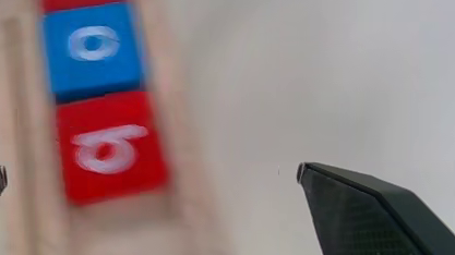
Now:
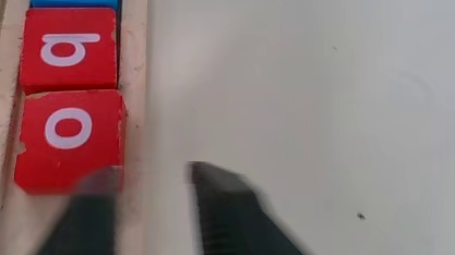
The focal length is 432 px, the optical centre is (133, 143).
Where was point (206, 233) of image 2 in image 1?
on the gripper
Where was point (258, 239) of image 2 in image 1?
on the gripper
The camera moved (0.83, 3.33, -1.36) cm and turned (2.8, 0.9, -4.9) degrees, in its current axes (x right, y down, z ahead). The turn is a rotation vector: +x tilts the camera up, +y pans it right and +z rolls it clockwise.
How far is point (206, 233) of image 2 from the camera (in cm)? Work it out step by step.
In image 1: it moves with the camera, so can't triangulate
Depth ≈ 8.2 cm
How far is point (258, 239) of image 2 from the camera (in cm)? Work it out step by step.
In image 1: it moves with the camera, so can't triangulate
Depth ≈ 7.0 cm
